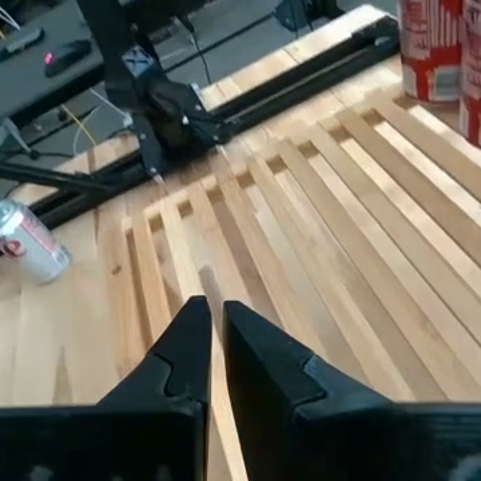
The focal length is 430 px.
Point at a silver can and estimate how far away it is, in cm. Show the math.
Pixel: (20, 235)
Edges: (9, 255), (42, 223)
Apparent span = √((42 - 9)² + (255 - 223)²) = 46 px
Actual span ≈ 6.1 cm
Depth = focal length × actual span / apparent span = 430 × 6.1 / 46 = 57.0 cm
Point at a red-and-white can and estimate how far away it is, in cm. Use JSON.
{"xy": [438, 51], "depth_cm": 27.6}
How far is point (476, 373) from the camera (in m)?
0.198
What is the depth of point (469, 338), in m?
0.209
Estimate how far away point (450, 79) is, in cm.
28.5
